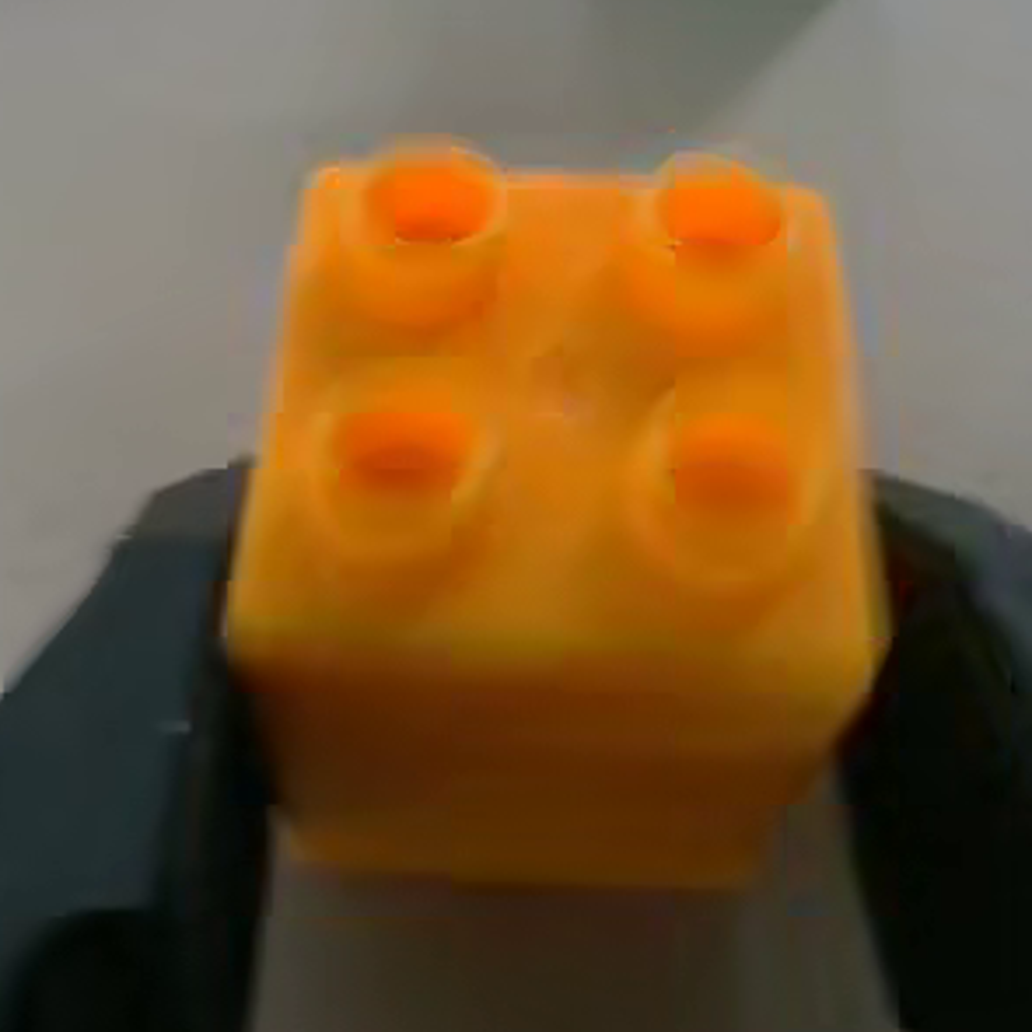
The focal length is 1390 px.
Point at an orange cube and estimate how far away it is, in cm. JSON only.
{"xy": [557, 613], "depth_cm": 6.9}
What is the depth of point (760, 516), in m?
0.070
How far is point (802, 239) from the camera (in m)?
0.082
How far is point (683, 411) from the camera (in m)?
0.074
